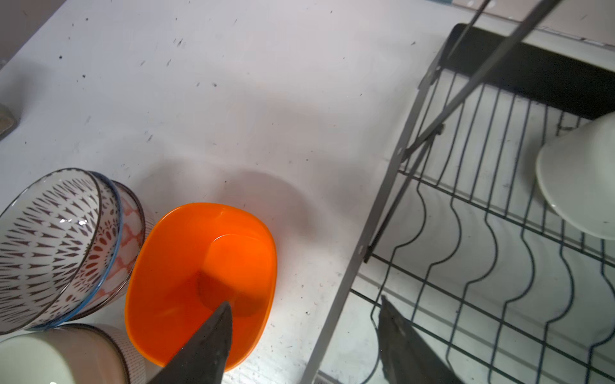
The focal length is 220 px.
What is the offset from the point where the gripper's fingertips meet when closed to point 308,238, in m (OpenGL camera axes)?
(0.003, -0.002, -0.148)

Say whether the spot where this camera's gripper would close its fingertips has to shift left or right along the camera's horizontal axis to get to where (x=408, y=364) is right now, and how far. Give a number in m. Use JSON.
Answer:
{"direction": "right", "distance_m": 0.032}

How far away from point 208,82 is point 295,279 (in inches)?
10.91

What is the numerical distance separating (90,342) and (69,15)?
0.485 m

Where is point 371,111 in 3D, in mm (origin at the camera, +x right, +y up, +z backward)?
(86, 95, -284)

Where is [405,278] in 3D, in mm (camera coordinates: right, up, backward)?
(103, -87, -225)

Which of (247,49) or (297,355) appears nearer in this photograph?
(297,355)

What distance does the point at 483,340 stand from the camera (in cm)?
20.4

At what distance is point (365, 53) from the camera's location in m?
0.311

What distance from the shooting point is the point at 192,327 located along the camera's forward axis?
198 millimetres

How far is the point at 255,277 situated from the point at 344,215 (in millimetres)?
117

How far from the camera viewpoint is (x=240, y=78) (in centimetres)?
30.8

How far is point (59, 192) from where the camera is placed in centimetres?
19.4

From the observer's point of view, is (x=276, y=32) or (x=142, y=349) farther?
(x=276, y=32)

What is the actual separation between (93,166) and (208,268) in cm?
20.4

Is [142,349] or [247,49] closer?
[142,349]

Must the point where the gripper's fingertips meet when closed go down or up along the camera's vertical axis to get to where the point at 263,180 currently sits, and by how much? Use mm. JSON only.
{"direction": "up", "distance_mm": 59}

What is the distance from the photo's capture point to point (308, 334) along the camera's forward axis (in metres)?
0.216

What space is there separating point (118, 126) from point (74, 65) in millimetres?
139

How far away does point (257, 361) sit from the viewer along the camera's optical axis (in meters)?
0.212

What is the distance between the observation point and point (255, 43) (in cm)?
32.5

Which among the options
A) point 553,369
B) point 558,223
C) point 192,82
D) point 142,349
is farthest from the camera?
point 192,82

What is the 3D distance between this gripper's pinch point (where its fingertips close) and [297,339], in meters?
0.151

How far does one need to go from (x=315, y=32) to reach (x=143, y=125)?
275mm

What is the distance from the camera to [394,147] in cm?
26.8

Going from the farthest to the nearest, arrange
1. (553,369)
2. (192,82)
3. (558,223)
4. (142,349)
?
(192,82) → (558,223) → (553,369) → (142,349)

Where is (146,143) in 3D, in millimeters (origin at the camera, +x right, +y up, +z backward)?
(-210, 56, -284)
